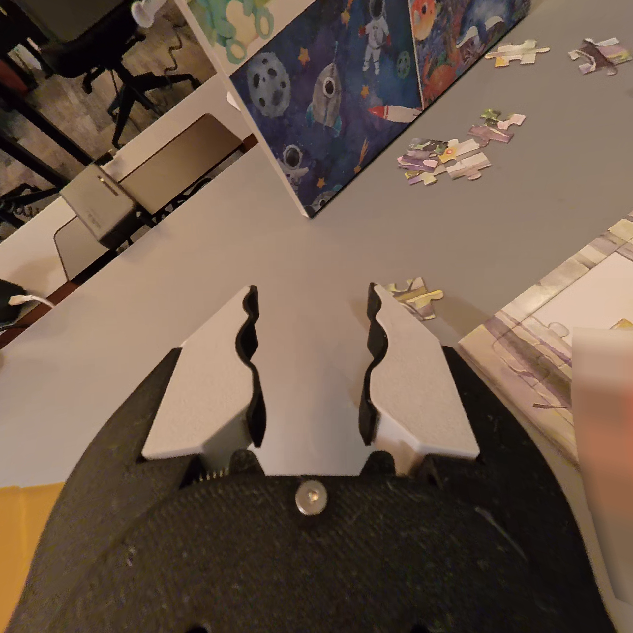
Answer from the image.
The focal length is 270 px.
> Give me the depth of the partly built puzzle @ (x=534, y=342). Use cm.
about 17 centimeters
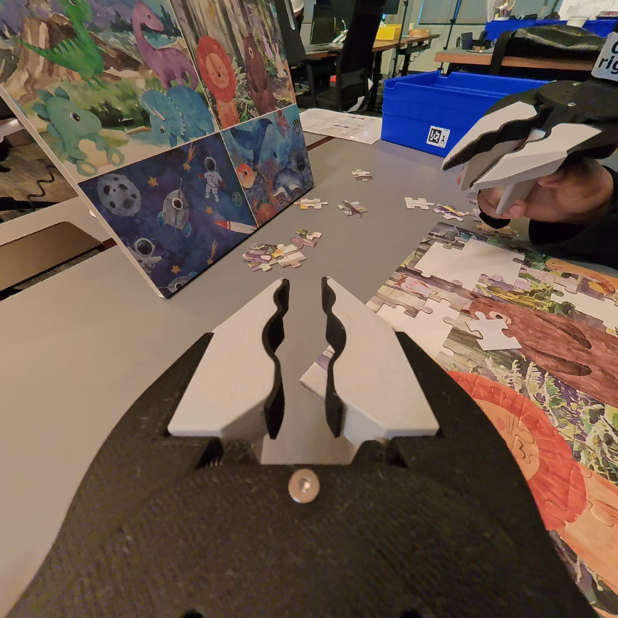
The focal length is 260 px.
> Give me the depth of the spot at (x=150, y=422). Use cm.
about 6 centimeters
